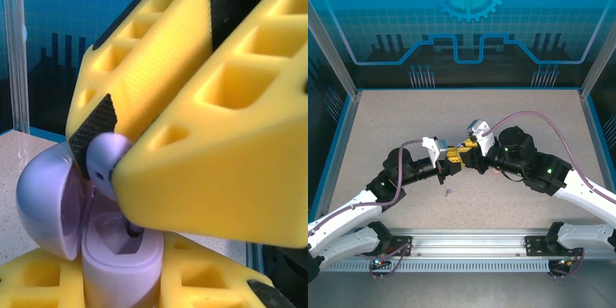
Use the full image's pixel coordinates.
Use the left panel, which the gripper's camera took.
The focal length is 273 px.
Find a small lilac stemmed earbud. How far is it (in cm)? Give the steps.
Position in the image: (103, 158)
Opposite edges: (97, 188), (113, 132)
Apparent span = sqrt((113 - 97)**2 + (188 - 132)**2) = 58 px
Real span ~ 1.3 cm
Distance from the camera = focal length * real span / apparent span = 273 * 1.3 / 58 = 6.1 cm
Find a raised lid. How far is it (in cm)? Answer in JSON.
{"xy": [45, 199], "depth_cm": 5.9}
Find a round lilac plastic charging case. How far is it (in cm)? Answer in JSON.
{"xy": [119, 262], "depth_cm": 5.8}
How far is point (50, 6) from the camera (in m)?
0.72
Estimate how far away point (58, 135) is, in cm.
88.7
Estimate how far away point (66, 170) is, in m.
0.06
